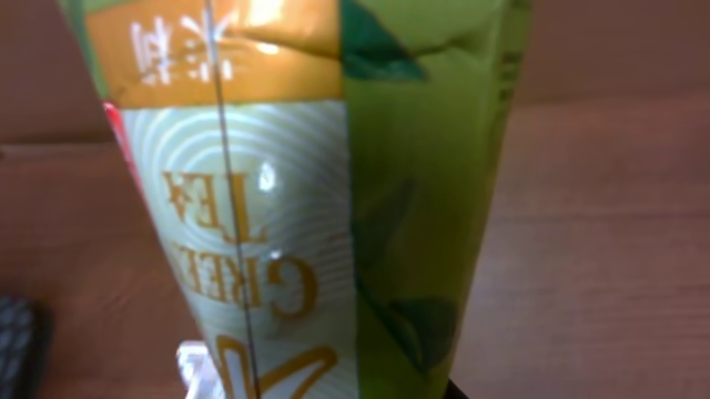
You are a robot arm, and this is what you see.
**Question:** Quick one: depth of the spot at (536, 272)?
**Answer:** 42.7 cm

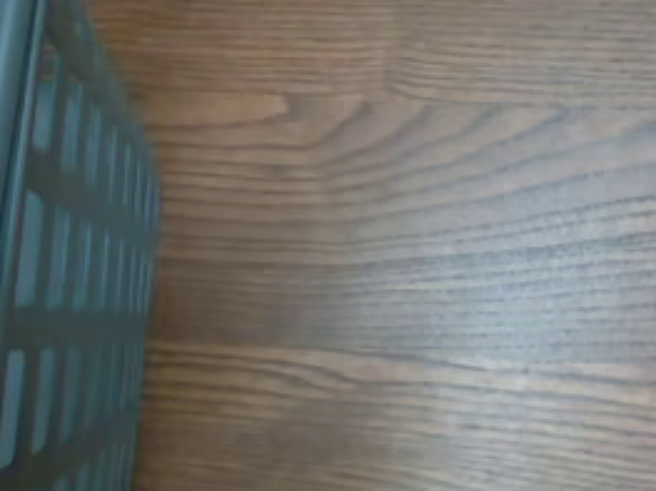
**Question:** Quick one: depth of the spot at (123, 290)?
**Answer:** 29.9 cm

